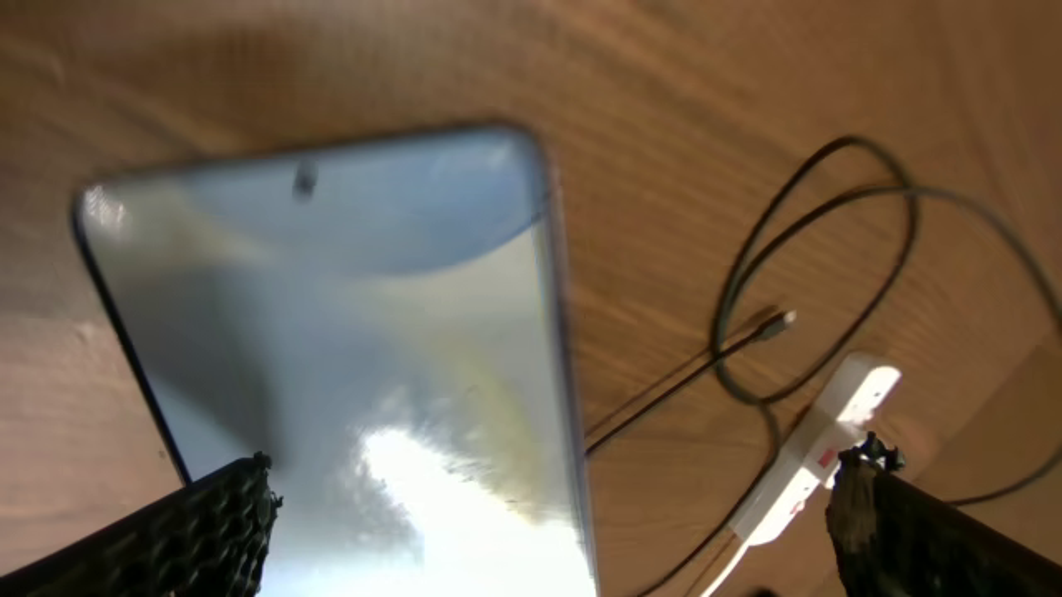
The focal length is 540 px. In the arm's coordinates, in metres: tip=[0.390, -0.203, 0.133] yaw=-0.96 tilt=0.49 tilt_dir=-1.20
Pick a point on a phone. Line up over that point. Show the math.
Phone: pixel (329, 279)
Going straight down, the gripper lands at: (356, 208)
Gap right in the image ≈ -0.015 m
Gap up in the image ≈ -0.026 m
Image right, in the arm's axes = (cos(yaw), sin(yaw)) = (cos(-0.96), sin(-0.96)) = (0.574, -0.819)
Image up, in the arm's axes = (-sin(yaw), cos(yaw)) = (0.819, 0.574)
Move = gap right · image right + gap up · image up = -0.015 · (0.574, -0.819) + (-0.026) · (0.819, 0.574) = (-0.030, -0.003) m
New position = tip + move = (0.390, -0.203) + (-0.030, -0.003) = (0.360, -0.206) m
Distance to move = √((-0.030)² + (-0.003)²) = 0.030 m
Lined up before moving (within 0.02 m)? 0.030 ≥ 0.02, so no
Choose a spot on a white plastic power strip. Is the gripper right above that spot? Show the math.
White plastic power strip: pixel (827, 431)
Going straight down, the gripper lands at: (356, 208)
Gap right in the image ≈ 0.337 m
Gap up in the image ≈ -0.251 m
Image right, in the arm's axes = (cos(yaw), sin(yaw)) = (cos(-0.96), sin(-0.96)) = (0.574, -0.819)
Image up, in the arm's axes = (-sin(yaw), cos(yaw)) = (0.819, 0.574)
Move = gap right · image right + gap up · image up = 0.337 · (0.574, -0.819) + (-0.251) · (0.819, 0.574) = (-0.012, -0.420) m
New position = tip + move = (0.390, -0.203) + (-0.012, -0.420) = (0.378, -0.623) m
Distance to move = √((-0.012)² + (-0.420)²) = 0.420 m
Lined up (within 0.02 m)? 0.420 ≥ 0.02, so no
